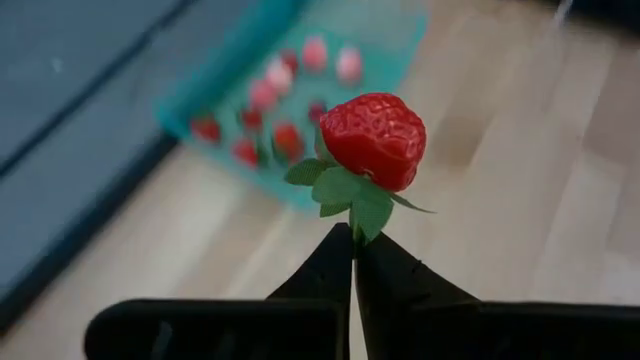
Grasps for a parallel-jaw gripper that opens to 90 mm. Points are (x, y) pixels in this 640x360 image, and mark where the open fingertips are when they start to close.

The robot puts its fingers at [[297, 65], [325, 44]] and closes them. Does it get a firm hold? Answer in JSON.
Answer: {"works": true}

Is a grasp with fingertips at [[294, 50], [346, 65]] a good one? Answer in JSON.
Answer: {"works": false, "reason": "blocked"}

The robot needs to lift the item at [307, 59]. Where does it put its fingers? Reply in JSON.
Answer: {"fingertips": [[307, 78], [331, 39]]}

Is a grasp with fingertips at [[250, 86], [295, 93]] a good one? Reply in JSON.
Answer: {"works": true}

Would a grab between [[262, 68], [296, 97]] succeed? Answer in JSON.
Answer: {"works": true}

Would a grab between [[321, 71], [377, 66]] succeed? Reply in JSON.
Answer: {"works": true}

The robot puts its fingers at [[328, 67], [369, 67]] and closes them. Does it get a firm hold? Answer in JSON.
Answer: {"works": true}

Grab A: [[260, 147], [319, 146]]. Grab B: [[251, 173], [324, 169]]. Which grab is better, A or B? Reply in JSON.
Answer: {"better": "A", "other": "misses"}

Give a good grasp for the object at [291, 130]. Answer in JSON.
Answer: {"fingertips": [[261, 138], [318, 153]]}

